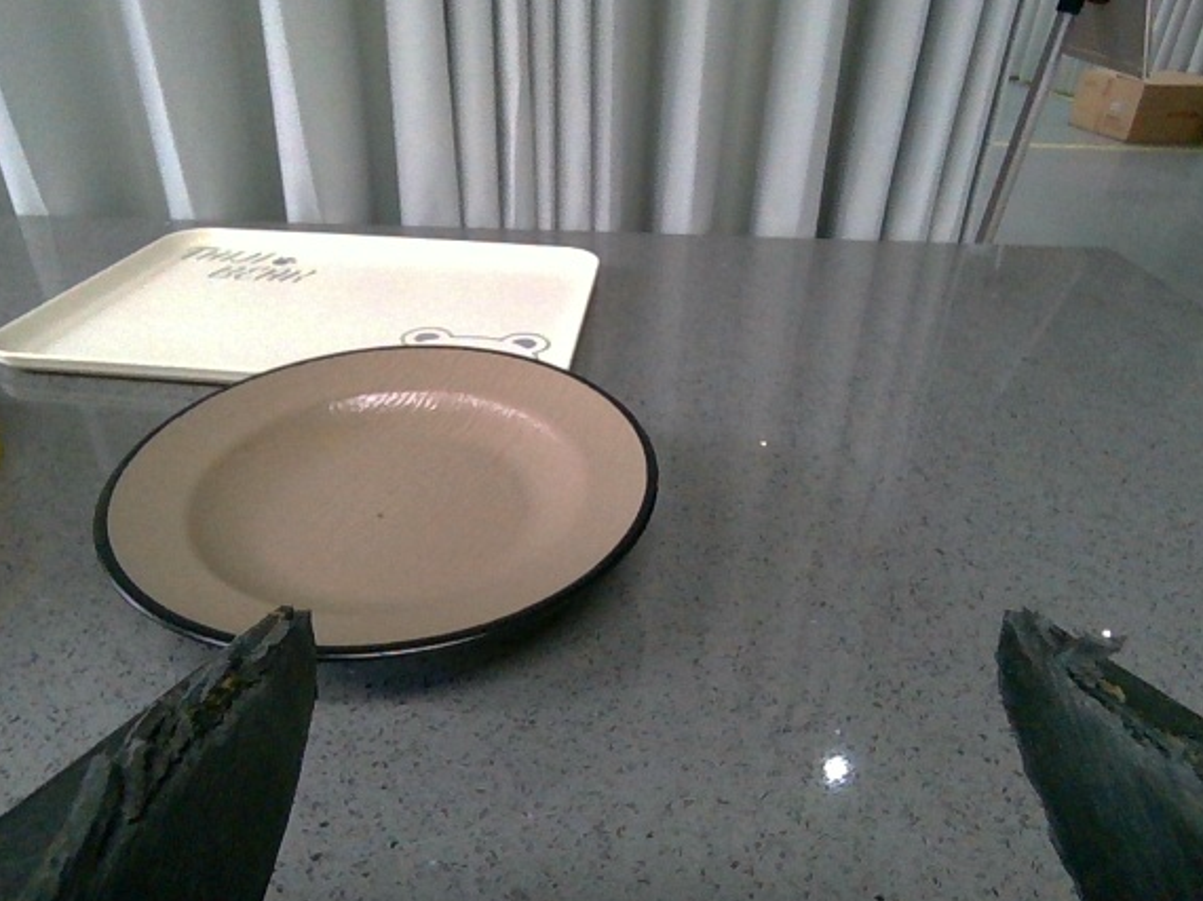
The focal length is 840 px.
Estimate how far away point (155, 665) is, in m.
0.316
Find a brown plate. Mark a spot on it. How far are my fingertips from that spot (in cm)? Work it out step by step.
Where the fingertips would meet: pixel (636, 634), depth ≈ 10.0 cm
Brown plate: pixel (423, 496), depth ≈ 38.4 cm
Ahead = object depth − fingertip depth = 38.4 − 10.0 = 28.4 cm
Right of the fingertips ≈ -7.5 cm
Down from the fingertips ≈ 0.1 cm
Straight-line distance = √(ahead² + right² + down²) = √(28.4² + (-7.5)² + 0.1²) = 29.4 cm
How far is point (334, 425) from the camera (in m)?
0.417
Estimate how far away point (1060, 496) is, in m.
0.425
